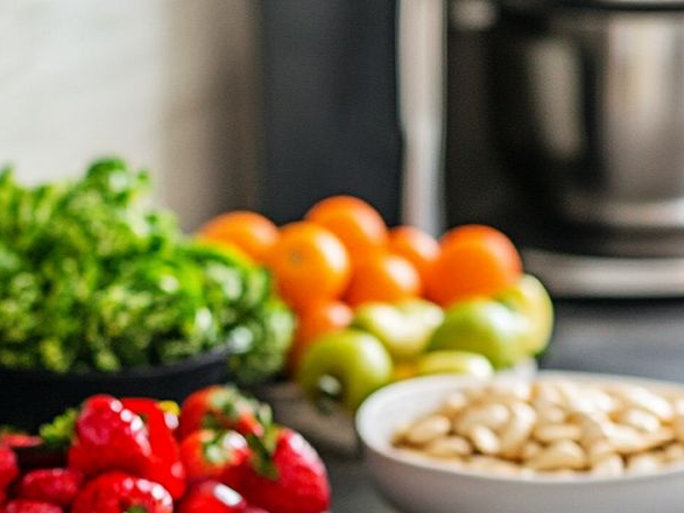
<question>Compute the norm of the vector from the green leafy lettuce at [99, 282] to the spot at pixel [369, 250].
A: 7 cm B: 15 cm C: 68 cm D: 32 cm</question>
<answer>D</answer>
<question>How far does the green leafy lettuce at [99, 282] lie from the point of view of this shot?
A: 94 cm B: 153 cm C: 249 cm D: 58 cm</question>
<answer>B</answer>
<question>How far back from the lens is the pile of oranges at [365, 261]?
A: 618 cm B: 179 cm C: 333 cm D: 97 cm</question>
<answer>B</answer>
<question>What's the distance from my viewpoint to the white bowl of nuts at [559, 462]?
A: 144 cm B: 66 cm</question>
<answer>A</answer>
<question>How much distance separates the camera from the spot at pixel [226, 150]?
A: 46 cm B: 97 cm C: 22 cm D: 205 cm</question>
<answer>D</answer>
